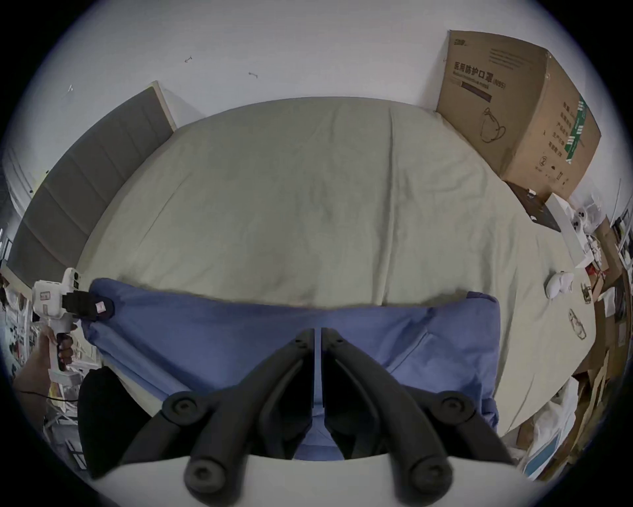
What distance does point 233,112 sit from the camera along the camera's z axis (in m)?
0.679

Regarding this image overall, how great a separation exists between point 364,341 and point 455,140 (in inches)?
27.50

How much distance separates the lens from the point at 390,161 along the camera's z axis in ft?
1.176

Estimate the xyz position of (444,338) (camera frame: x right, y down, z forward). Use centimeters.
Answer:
(15.5, 10.2, 17.8)

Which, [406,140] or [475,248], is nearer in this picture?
[475,248]

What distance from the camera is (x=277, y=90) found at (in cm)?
68.1

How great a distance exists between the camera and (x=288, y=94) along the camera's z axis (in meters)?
0.699

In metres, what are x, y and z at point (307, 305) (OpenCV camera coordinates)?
(-0.011, 0.062, 0.217)

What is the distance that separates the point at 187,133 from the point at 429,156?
3.299ft

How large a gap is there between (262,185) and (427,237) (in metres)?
0.304

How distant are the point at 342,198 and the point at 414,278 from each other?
17.0 cm

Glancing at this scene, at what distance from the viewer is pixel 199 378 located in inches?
6.52

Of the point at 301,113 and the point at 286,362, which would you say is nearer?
the point at 286,362

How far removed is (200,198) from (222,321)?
0.275 meters

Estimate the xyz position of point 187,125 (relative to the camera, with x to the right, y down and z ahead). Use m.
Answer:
(-0.758, -0.755, 0.754)

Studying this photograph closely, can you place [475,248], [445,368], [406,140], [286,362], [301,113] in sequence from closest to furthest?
[286,362], [445,368], [475,248], [406,140], [301,113]

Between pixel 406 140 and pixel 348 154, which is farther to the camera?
pixel 406 140

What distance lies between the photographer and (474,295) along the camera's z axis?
19.5 centimetres

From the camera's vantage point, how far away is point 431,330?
7.22 inches

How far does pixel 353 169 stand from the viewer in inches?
13.58

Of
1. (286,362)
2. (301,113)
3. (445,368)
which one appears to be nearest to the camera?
(286,362)

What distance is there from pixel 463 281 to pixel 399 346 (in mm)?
141

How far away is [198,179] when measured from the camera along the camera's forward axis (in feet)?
1.244
